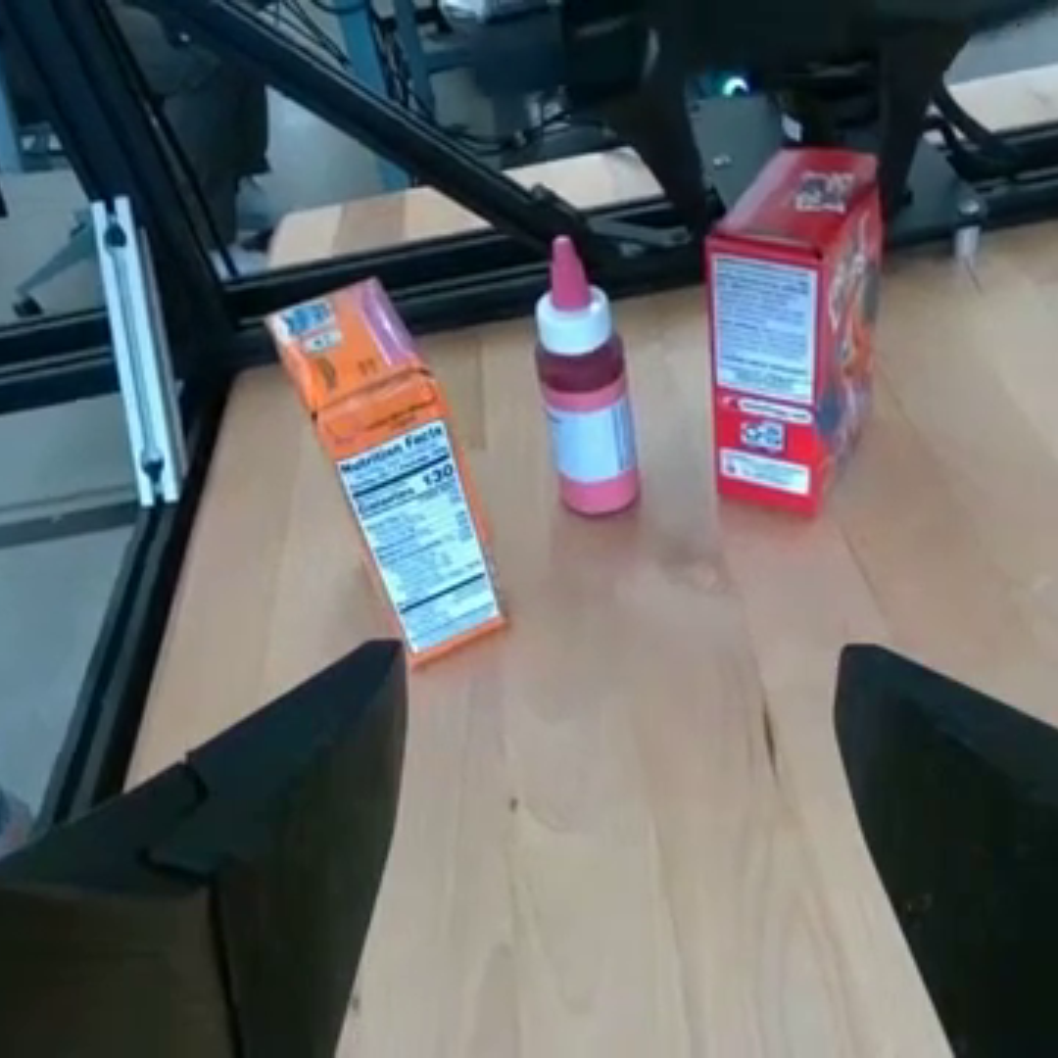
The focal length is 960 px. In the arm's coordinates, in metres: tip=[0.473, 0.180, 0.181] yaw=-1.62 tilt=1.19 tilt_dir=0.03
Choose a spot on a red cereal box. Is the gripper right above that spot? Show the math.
Red cereal box: pixel (789, 295)
Going straight down, the gripper lands: below the image
Gap right in the image ≈ 0.055 m
Gap up in the image ≈ 0.219 m
Image right, in the arm's axes = (cos(yaw), sin(yaw)) = (cos(-1.62), sin(-1.62)) = (-0.049, -0.999)
Image up, in the arm's axes = (-sin(yaw), cos(yaw)) = (0.999, -0.049)
Move = gap right × image right + gap up × image up = 0.055 × (-0.049, -0.999) + 0.219 × (0.999, -0.049) = (0.216, -0.066) m
Target = tip + move = (0.473, 0.180) + (0.216, -0.066) = (0.689, 0.114) m
Distance to move = √(0.216² + (-0.066)²) = 0.226 m
Lined up (within 0.02 m)? 0.226 ≥ 0.02, so no
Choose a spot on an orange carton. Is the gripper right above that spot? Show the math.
Orange carton: pixel (389, 468)
Going straight down, the gripper lands: below the image
Gap right in the image ≈ -0.079 m
Gap up in the image ≈ 0.165 m
Image right, in the arm's axes = (cos(yaw), sin(yaw)) = (cos(-1.62), sin(-1.62)) = (-0.049, -0.999)
Image up, in the arm's axes = (-sin(yaw), cos(yaw)) = (0.999, -0.049)
Move = gap right × image right + gap up × image up = -0.079 × (-0.049, -0.999) + 0.165 × (0.999, -0.049) = (0.169, 0.071) m
Target = tip + move = (0.473, 0.180) + (0.169, 0.071) = (0.642, 0.251) m
Distance to move = √(0.169² + 0.071²) = 0.183 m
Lined up (within 0.02 m)? 0.183 ≥ 0.02, so no
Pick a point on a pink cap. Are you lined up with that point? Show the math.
Pink cap: pixel (571, 277)
Going straight down, the gripper lands: below the image
Gap right in the image ≈ -0.017 m
Gap up in the image ≈ 0.245 m
Image right, in the arm's axes = (cos(yaw), sin(yaw)) = (cos(-1.62), sin(-1.62)) = (-0.049, -0.999)
Image up, in the arm's axes = (-sin(yaw), cos(yaw)) = (0.999, -0.049)
Move = gap right × image right + gap up × image up = -0.017 × (-0.049, -0.999) + 0.245 × (0.999, -0.049) = (0.246, 0.005) m
Target = tip + move = (0.473, 0.180) + (0.246, 0.005) = (0.719, 0.185) m
Distance to move = √(0.246² + 0.005²) = 0.246 m
Lined up (within 0.02 m)? 0.246 ≥ 0.02, so no
